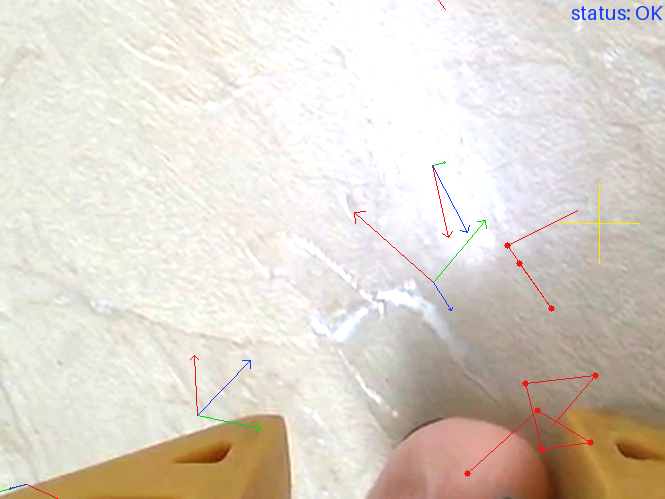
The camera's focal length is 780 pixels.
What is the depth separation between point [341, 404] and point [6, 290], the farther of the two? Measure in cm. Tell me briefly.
About 3.9 cm.

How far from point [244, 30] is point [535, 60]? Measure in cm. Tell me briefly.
Close to 4.4 cm.

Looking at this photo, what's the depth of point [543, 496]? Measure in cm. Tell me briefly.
Looks like 9.3 cm.

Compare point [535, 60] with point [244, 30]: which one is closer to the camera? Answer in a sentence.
It looks like point [535, 60] is nearer.

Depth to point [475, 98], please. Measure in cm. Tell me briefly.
Roughly 9.4 cm.

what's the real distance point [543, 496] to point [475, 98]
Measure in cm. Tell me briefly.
Close to 4.8 cm.

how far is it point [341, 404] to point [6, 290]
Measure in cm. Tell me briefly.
7.4 cm

